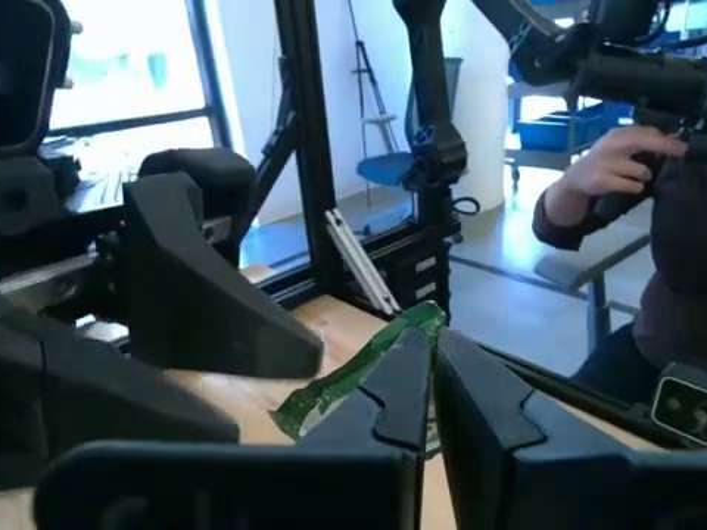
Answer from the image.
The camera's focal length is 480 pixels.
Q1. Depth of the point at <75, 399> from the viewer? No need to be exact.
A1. Roughly 0.1 m.

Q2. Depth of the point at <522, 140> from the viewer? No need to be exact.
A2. Roughly 3.4 m.

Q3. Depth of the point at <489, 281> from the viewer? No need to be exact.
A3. Roughly 2.6 m.

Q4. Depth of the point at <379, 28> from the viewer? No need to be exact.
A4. Roughly 3.2 m.

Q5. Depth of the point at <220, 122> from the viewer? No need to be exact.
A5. Roughly 3.3 m.

